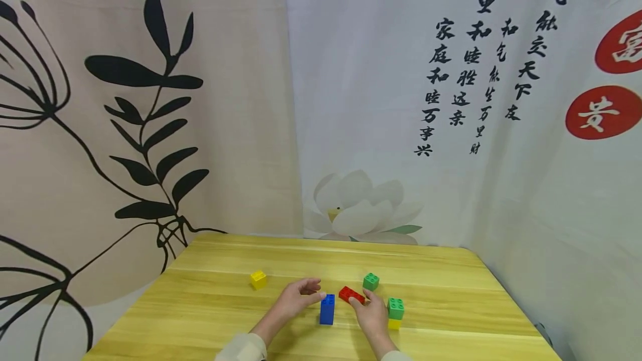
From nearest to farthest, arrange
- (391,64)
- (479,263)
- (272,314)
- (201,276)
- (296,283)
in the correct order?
(272,314) < (296,283) < (391,64) < (201,276) < (479,263)

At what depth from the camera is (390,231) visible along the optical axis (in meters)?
0.852

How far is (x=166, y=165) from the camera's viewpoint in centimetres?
68.2

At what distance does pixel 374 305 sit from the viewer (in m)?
0.528

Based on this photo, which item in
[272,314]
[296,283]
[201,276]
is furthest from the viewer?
[201,276]

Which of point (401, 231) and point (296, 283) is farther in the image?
point (401, 231)

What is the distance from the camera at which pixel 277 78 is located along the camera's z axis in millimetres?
594

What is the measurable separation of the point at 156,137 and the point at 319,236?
0.595m

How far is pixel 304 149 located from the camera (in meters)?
0.701

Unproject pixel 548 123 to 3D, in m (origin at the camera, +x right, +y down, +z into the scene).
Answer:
(0.532, -0.151, 0.574)

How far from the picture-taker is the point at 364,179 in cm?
75.1

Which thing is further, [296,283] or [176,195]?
[176,195]

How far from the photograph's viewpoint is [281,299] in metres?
0.490

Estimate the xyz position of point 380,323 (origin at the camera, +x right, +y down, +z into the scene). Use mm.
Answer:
(111, 322, 488)

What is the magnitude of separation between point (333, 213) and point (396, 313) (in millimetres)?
367

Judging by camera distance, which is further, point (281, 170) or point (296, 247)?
point (296, 247)

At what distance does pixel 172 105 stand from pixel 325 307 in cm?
68.0

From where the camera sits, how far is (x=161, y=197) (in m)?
0.649

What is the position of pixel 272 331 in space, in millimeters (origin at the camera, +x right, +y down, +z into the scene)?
(-97, 307, 441)

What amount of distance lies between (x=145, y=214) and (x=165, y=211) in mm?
62

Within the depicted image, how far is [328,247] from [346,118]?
1.593 feet

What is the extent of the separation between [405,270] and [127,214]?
2.550 ft

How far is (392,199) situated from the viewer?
0.783m
